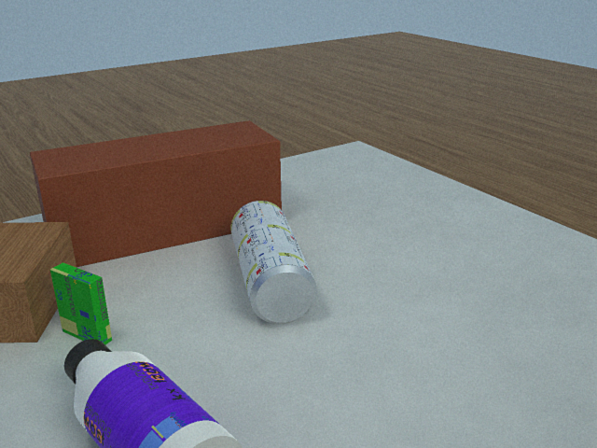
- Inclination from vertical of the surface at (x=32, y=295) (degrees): 1
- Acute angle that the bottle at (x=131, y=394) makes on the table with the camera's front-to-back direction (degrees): 41
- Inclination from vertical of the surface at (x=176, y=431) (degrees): 82
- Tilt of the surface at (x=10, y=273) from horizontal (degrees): 0
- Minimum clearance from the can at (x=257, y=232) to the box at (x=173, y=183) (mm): 37
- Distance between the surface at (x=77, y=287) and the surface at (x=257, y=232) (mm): 151
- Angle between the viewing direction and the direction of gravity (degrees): 64
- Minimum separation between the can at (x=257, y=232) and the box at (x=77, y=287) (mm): 106
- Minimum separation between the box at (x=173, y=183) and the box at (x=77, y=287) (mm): 95
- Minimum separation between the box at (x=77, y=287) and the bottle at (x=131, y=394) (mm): 42
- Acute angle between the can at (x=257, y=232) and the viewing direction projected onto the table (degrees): 12
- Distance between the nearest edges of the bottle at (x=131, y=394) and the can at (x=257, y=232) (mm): 103
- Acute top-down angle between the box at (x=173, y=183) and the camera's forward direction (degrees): 64
